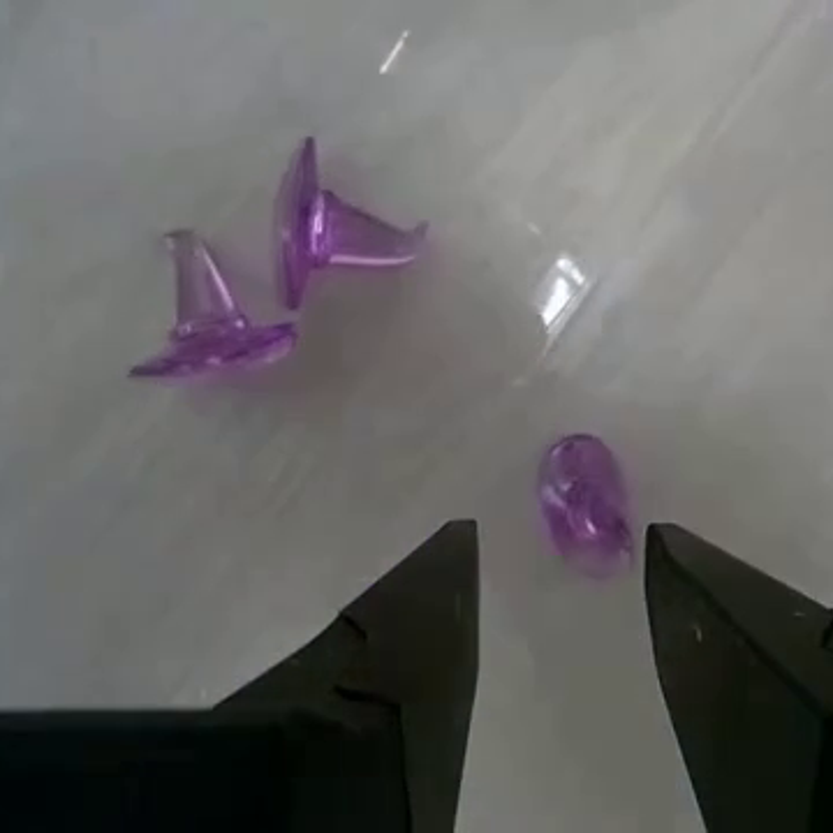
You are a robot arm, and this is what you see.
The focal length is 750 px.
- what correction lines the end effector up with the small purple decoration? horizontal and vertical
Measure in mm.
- 4 millimeters right and 1 millimeter up
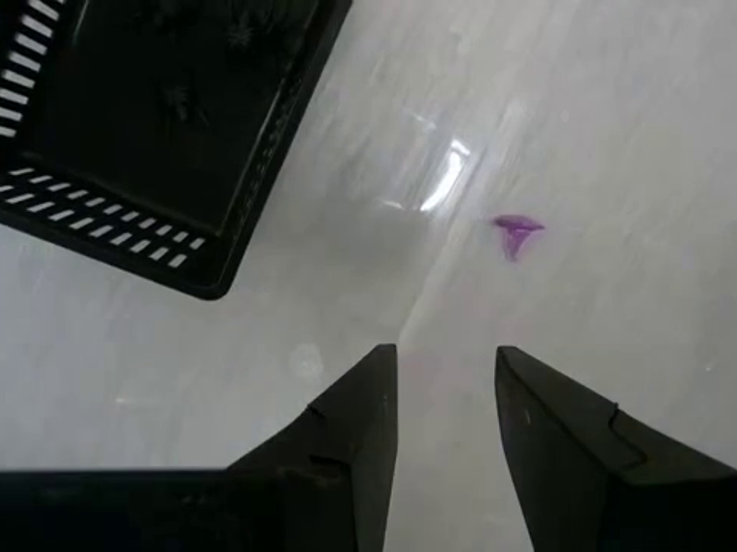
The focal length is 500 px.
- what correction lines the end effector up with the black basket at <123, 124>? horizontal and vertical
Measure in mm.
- 126 millimeters left and 47 millimeters up
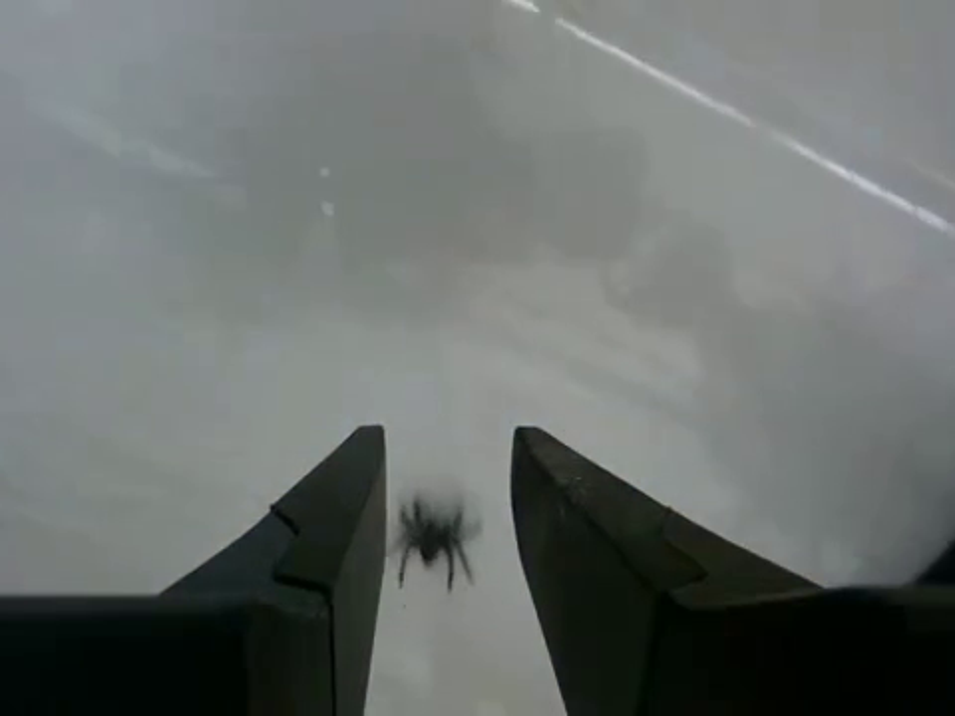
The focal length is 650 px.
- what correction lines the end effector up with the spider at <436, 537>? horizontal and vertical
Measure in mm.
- 1 millimeter left and 67 millimeters down
